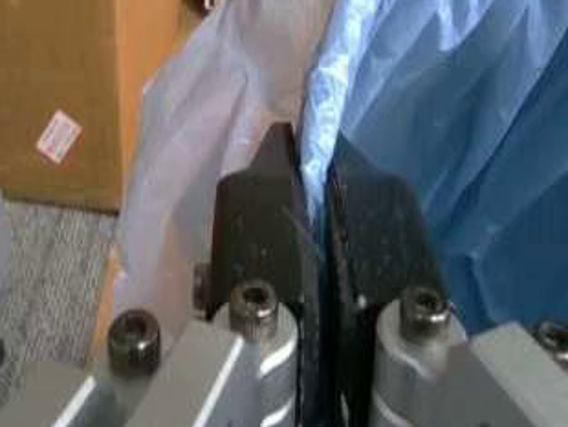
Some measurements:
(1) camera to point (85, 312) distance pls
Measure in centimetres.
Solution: 58.4
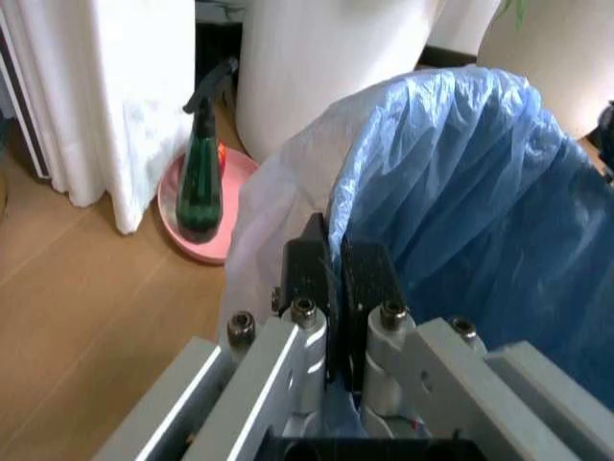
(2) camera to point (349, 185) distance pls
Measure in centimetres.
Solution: 11.8
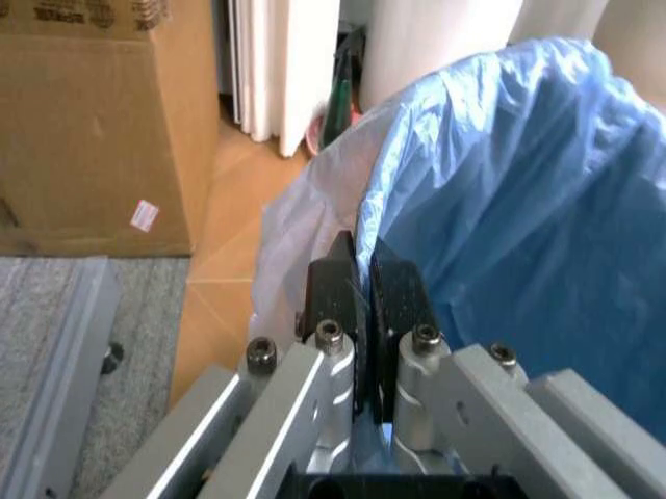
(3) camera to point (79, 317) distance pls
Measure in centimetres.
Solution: 42.0
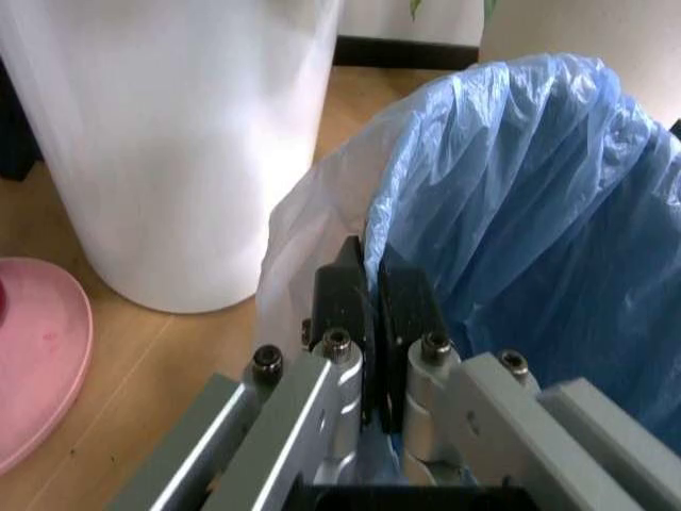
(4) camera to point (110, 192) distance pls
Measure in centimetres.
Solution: 36.1
